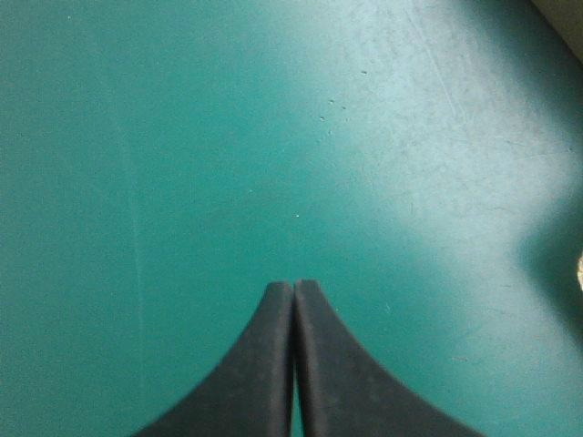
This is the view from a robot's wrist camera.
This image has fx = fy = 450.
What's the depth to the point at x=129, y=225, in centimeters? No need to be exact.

That's 36 centimeters.

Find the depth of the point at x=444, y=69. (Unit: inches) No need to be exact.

Depth: 12 inches.

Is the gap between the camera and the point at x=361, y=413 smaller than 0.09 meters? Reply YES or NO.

YES.

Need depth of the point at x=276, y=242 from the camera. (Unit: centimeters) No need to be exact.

Depth: 32 centimeters.

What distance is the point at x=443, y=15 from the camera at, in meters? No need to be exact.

0.30 meters from the camera.

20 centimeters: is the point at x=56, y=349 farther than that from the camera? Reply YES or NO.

YES.

